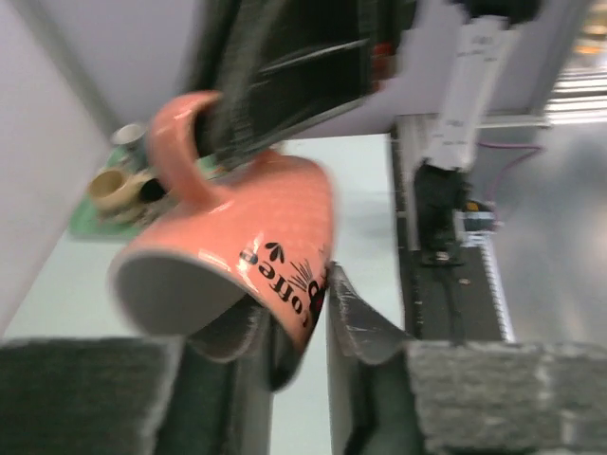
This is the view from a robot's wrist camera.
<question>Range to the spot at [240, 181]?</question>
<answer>approx. 13.0cm</answer>
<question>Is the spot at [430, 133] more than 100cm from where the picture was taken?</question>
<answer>no</answer>
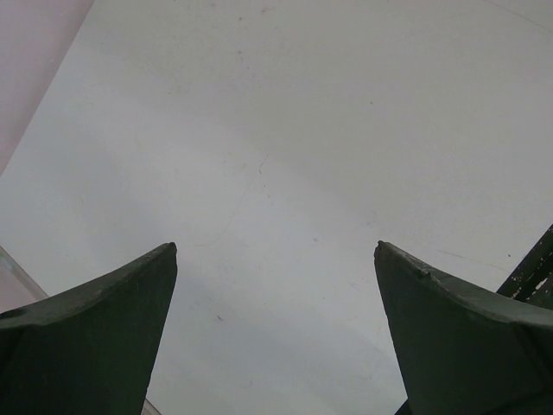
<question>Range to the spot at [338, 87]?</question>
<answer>approx. 41.9cm</answer>
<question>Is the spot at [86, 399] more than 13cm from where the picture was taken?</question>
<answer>no</answer>
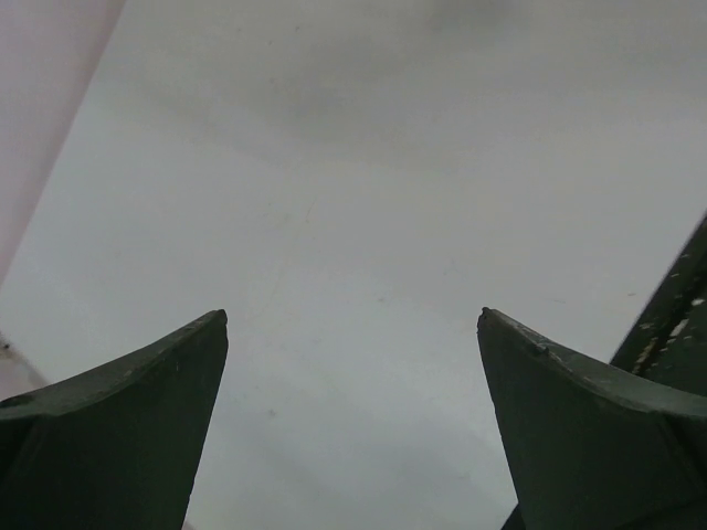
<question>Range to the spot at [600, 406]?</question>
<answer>approx. 7.5cm</answer>
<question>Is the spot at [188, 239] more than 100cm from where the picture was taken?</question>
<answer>no</answer>
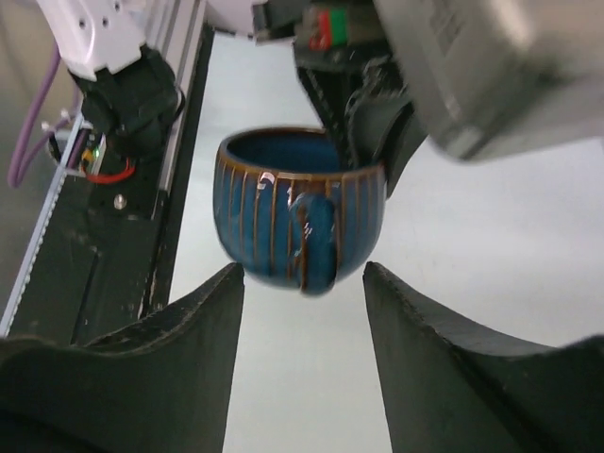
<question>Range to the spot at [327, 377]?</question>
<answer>approx. 40.4cm</answer>
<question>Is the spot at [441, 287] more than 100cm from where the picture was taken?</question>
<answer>no</answer>
